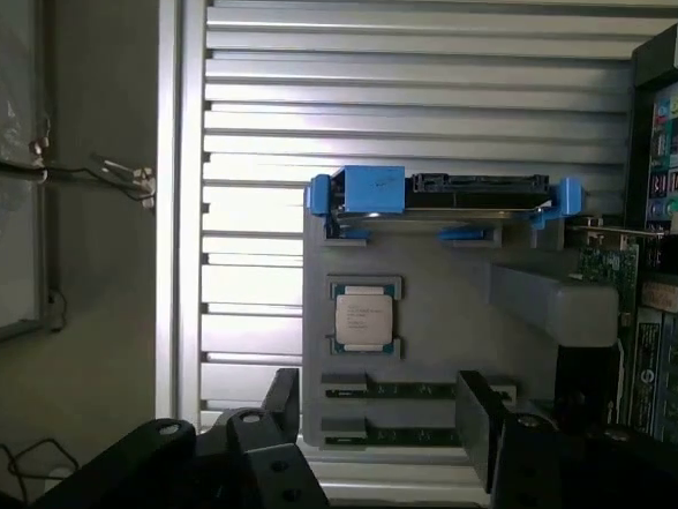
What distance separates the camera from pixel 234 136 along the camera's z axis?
356mm

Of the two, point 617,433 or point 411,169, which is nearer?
point 617,433

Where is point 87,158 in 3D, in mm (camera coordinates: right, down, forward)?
(-645, -245, 1153)

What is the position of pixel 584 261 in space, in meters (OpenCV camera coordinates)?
(0.173, 0.005, 0.317)

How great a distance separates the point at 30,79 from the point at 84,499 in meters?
1.287

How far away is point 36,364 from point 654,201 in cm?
142.4

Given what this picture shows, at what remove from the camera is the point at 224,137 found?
35.6cm

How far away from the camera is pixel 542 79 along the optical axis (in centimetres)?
34.7

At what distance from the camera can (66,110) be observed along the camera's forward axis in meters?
1.146

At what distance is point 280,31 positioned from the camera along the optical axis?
0.351 metres

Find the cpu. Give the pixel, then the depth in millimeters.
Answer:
(364, 315), 339 millimeters

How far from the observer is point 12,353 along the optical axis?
48.16 inches

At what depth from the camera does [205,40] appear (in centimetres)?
35.2

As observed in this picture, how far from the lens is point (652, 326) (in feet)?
1.102

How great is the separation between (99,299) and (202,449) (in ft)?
4.153

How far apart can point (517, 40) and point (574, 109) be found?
0.069 m

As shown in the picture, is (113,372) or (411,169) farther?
(113,372)

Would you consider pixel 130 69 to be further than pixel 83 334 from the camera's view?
No
